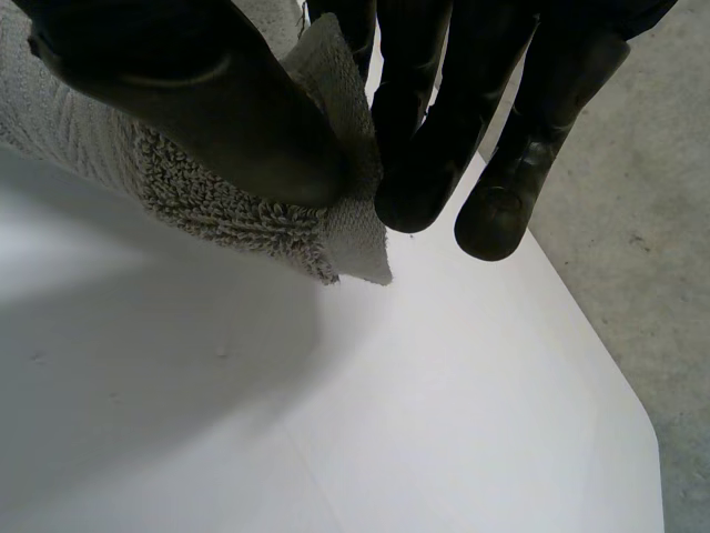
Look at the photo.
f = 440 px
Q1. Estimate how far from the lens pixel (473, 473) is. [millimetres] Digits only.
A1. 249

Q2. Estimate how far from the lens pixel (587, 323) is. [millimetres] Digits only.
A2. 600

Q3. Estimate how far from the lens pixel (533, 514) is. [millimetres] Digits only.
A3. 272

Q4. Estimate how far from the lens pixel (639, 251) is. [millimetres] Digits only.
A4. 564

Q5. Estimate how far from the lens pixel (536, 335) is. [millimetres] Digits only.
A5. 433

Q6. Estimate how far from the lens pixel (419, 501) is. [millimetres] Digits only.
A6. 210

